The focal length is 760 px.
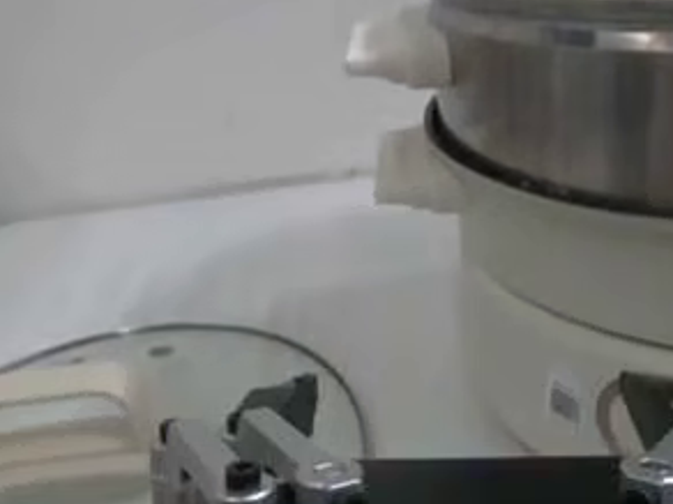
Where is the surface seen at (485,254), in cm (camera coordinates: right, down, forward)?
(6.8, 0.1, 33.7)

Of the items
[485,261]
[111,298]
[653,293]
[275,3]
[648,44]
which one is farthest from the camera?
[275,3]

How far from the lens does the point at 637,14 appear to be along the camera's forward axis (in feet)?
0.708

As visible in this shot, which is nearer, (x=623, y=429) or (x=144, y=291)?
(x=623, y=429)

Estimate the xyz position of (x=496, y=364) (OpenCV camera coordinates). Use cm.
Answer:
(7.6, 5.3, 35.3)

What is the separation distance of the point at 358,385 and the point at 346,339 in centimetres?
4.8

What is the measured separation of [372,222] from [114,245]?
0.215 metres

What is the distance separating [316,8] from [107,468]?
0.429m

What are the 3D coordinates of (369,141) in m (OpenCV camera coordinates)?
(0.033, -0.103, 0.703)

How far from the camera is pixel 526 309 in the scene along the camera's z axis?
12.48 inches

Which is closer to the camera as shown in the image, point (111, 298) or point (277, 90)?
point (111, 298)

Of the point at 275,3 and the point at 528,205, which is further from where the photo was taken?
the point at 275,3

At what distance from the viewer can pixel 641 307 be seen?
26.7 cm

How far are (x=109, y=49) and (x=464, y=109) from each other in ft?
1.488

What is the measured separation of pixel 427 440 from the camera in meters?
0.384

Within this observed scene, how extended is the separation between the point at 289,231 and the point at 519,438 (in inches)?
12.25

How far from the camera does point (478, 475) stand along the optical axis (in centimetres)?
17.1

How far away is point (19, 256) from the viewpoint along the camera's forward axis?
662mm

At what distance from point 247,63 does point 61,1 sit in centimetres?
16.0

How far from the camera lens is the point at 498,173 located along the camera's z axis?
0.289 m

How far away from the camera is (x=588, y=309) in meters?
0.286

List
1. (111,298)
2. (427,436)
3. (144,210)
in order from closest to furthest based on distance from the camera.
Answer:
(427,436) < (111,298) < (144,210)

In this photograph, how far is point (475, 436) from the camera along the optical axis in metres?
0.381
